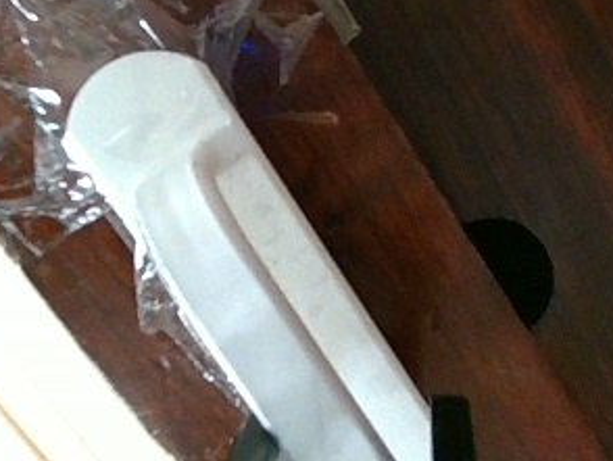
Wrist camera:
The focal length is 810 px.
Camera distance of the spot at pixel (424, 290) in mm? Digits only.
178
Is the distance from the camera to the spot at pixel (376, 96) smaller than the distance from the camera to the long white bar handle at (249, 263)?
No.
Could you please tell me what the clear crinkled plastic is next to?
The clear plastic is next to the long white object with a rounded end.
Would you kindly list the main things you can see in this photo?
White handle-like object, clear plastic wrap, brown wooden surface, round black object, dark gripper tips
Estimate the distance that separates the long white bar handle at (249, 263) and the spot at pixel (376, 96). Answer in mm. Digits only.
48
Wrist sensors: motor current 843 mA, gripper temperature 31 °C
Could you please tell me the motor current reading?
843 mA
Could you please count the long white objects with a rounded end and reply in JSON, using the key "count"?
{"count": 1}
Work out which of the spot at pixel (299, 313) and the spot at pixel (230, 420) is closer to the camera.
spot at pixel (299, 313)
